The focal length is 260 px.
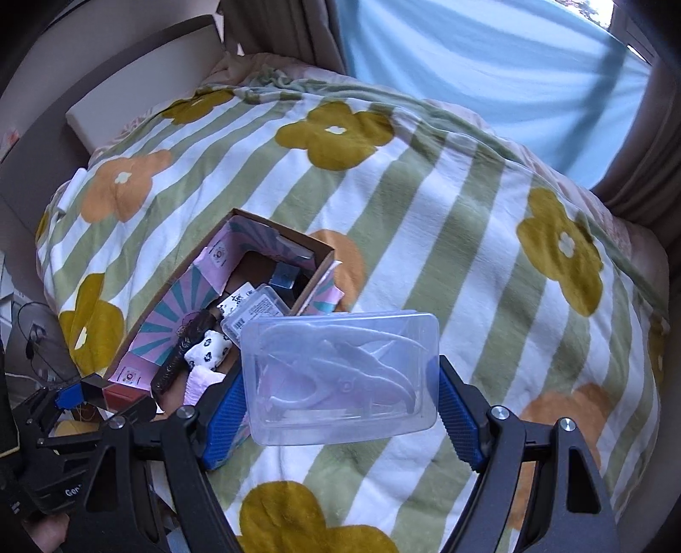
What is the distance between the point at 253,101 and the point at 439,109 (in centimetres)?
56.0

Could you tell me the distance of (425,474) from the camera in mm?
280

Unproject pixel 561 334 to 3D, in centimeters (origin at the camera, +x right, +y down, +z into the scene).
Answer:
(37.3, 7.5, 31.5)

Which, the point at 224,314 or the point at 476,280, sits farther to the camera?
the point at 476,280

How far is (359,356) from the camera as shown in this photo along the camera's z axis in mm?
105

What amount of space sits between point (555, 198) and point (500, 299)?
33.3cm

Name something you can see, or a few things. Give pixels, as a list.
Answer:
- clear plastic case (341, 379)

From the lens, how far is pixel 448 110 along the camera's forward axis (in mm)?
510

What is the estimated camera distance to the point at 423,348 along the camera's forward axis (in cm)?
10.6

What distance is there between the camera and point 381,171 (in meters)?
0.448

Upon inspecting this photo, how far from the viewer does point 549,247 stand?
1.253 feet

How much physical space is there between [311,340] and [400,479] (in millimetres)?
309

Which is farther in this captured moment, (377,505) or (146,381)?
(146,381)

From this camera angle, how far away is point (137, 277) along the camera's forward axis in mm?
383

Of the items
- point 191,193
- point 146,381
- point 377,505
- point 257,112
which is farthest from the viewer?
point 257,112

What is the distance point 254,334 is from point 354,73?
112.5 cm

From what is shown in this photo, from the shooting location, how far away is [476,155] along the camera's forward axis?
46.8 cm

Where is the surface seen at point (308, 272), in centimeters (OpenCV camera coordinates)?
(-4.6, -2.6, 37.3)
